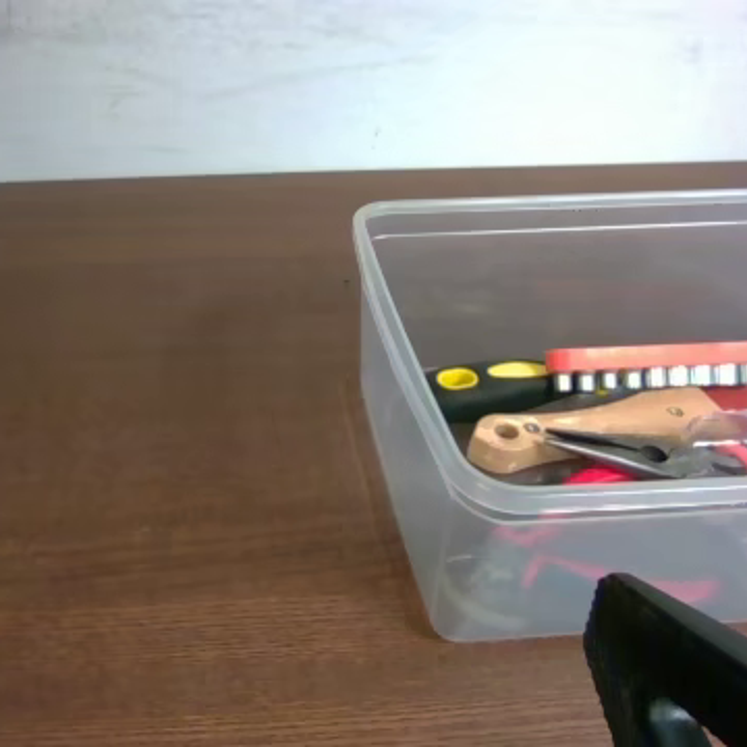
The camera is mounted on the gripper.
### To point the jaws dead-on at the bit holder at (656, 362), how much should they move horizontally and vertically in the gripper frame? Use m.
Right 0.19 metres, down 0.07 metres

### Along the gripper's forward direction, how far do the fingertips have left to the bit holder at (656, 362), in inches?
~9 inches

